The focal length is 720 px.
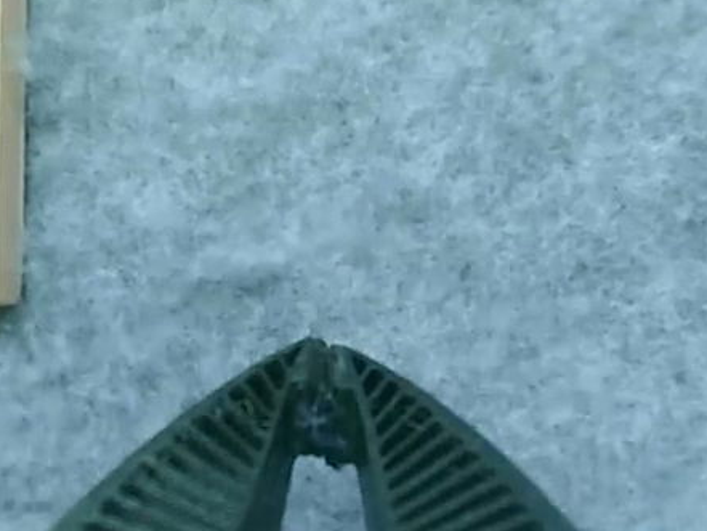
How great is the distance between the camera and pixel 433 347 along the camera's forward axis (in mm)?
133

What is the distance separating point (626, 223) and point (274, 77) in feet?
0.239

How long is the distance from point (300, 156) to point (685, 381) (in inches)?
3.19

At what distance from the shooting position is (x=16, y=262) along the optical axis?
5.72 inches

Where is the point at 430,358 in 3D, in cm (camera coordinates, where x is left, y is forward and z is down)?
(-1.4, 13.3, 1.7)

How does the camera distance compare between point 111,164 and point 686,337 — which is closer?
point 686,337

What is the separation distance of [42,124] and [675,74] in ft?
0.412

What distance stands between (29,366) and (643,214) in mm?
121

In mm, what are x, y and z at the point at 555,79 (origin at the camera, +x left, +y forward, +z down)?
(-38, 134, -35)

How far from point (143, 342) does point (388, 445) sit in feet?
0.203

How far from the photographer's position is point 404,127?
13.8cm

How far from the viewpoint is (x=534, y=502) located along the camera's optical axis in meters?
0.090

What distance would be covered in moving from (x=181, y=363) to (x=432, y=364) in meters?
0.048

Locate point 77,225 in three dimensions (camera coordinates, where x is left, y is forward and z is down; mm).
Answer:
(55, 147, -8)

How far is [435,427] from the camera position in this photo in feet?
0.339

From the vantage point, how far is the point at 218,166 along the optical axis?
0.143m

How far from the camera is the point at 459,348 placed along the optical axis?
13.2cm

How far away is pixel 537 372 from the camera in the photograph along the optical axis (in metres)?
0.130

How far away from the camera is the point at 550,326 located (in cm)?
13.0
